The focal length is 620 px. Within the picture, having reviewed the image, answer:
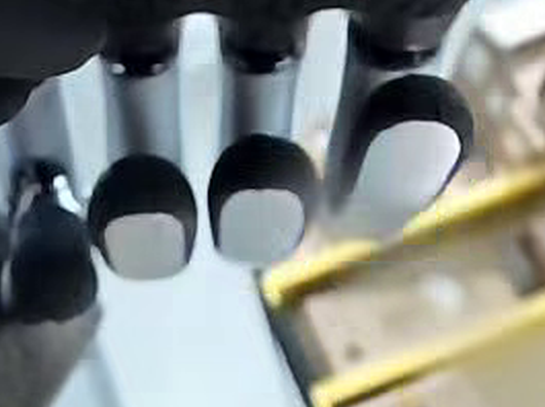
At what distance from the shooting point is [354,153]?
12.3cm

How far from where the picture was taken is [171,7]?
0.086 meters

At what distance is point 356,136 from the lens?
11.9 cm

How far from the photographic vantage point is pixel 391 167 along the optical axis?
0.124 metres

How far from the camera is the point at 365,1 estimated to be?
0.082 metres

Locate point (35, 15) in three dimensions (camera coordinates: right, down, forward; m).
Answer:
(-0.021, -0.017, 0.055)

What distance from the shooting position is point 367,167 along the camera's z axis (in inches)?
4.87

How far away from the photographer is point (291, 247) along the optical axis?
14.5cm

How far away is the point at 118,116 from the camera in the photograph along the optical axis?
0.113 meters

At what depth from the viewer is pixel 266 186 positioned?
12.8 cm
